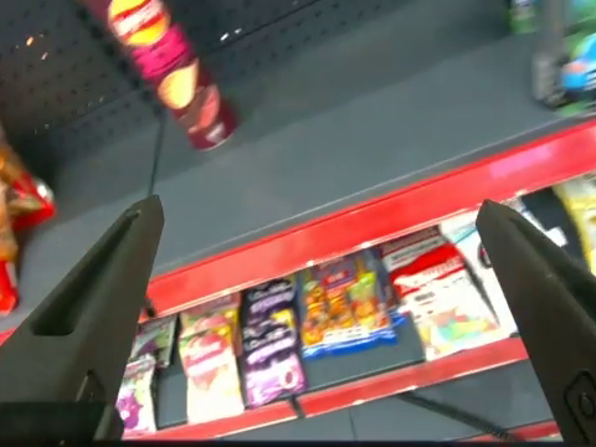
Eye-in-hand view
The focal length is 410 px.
Q: Looking at this photo, is the surface at <211, 239> or the surface at <253, 371> farther from where the picture was taken?
A: the surface at <253, 371>
Q: Based on this photo, what's the distance between the surface at <211, 239> and the surface at <581, 227> in inches?
A: They're about 23.9 inches apart.
Q: What distance separates the surface at <90, 349> from the camera in inches?
A: 3.1 inches.
